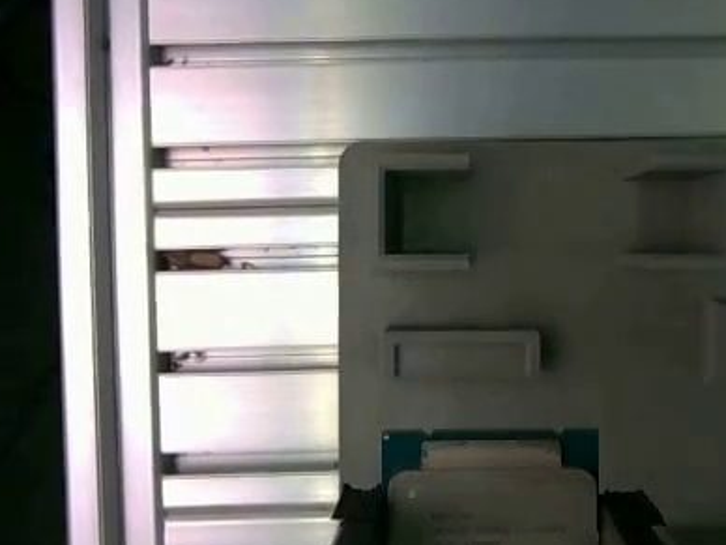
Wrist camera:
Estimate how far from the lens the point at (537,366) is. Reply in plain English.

The depth is 26.9cm.

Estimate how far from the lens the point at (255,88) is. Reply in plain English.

The depth is 29.0cm.

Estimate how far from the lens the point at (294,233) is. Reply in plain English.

The depth is 29.3cm.

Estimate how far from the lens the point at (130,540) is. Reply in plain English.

The depth is 30.6cm.

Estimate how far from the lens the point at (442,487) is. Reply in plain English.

The depth is 14.6cm.

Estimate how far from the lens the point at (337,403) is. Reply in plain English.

The depth is 29.4cm.

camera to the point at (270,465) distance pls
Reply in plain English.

30.0cm from the camera.

